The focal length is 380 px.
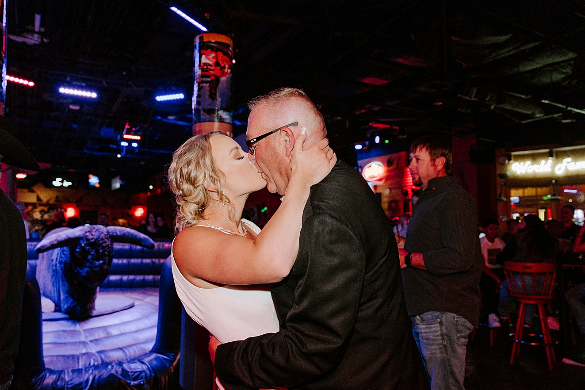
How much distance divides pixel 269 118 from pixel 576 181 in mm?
11960

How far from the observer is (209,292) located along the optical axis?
1.41 metres

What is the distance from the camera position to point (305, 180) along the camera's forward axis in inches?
46.6

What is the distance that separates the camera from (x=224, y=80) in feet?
16.0

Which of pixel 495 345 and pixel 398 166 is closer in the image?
pixel 495 345

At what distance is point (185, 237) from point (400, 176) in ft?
40.2

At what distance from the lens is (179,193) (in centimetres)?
169

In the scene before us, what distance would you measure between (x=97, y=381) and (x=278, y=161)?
9.74 feet

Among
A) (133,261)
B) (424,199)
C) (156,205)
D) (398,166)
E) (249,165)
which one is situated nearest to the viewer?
(249,165)

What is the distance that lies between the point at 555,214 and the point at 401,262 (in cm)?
1058

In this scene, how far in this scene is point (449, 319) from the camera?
7.69 feet

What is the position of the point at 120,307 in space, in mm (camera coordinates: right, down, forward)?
(-2128, 1381, 4709)

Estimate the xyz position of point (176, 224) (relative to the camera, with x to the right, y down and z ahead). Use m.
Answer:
(-0.55, 0.14, 1.81)

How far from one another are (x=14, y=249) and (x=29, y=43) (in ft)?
26.5

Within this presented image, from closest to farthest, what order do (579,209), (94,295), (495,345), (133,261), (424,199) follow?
(424,199) → (94,295) → (495,345) → (133,261) → (579,209)

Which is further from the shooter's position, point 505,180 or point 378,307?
point 505,180

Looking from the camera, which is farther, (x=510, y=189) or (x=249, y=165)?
(x=510, y=189)

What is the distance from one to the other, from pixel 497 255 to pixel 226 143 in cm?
576

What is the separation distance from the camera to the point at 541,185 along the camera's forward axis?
11.2 meters

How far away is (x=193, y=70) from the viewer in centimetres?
500

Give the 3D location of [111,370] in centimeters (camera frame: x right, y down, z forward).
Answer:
(-157, 152, 331)

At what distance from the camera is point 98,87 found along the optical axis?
10331mm

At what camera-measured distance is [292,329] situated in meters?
1.01
